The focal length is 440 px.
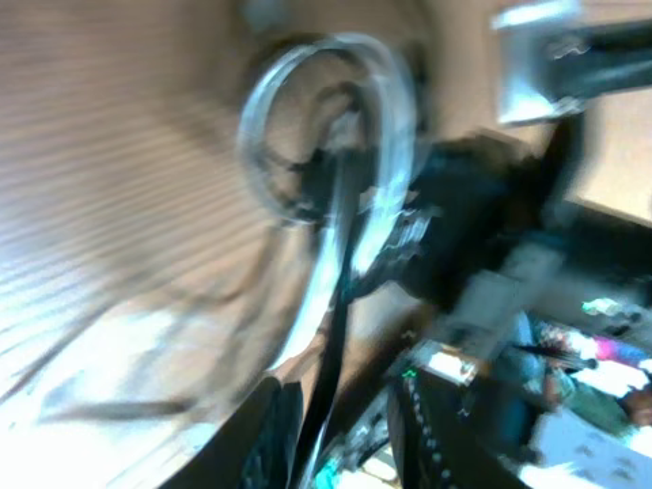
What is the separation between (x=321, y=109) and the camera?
281 millimetres

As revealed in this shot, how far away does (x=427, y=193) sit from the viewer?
175 millimetres

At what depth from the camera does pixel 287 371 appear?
33.2 centimetres

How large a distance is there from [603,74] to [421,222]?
3.17 inches

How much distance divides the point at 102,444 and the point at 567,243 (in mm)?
228

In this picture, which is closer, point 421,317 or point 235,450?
point 235,450

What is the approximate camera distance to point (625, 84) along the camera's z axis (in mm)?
137

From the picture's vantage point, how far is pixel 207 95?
0.210m

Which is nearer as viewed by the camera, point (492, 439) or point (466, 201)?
point (466, 201)

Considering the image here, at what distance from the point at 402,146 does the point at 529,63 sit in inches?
2.27

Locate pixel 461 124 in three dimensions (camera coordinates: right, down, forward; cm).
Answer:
(15.3, -13.6, 49.1)

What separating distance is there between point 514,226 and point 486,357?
0.175 ft

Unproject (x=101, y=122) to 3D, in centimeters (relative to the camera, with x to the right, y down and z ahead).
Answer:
(-8.7, -4.7, 17.4)

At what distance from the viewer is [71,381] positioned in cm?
19.4

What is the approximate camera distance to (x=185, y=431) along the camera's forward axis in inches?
10.21

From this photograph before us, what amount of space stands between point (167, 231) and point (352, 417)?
0.913 ft

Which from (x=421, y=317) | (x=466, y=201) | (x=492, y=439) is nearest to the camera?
(x=466, y=201)

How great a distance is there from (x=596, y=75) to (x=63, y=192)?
0.631ft

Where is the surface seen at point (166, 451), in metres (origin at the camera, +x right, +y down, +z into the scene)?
(-0.090, 0.117, 0.252)

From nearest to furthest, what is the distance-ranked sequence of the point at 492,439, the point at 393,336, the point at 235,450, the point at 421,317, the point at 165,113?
the point at 235,450, the point at 165,113, the point at 492,439, the point at 393,336, the point at 421,317

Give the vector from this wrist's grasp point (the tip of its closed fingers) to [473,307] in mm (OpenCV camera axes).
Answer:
(52, -10, 69)

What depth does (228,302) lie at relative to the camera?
0.853 feet

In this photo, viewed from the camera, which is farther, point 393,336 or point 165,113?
point 393,336

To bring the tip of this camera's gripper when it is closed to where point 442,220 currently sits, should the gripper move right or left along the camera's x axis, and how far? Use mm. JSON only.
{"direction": "right", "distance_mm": 43}

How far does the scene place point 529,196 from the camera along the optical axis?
16.3 cm

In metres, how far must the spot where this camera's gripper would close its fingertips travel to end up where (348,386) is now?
0.351

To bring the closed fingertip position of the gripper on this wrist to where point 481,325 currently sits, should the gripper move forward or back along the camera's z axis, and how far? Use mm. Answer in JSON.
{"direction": "forward", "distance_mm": 70}
